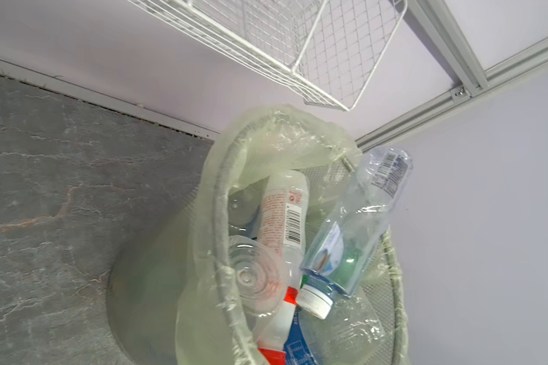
Operator: Sweeping a ruler's edge top-to-bottom across the picture, which object does it meet first, the white cap at (313, 300) or the blue-labelled bottle at (345, 243)?
Robot: the blue-labelled bottle
Operator: With image rows numbered from the top starting at zero, is the row number of the blue-labelled bottle at (345, 243) smaller than that of the white cap at (313, 300)?
Robot: yes
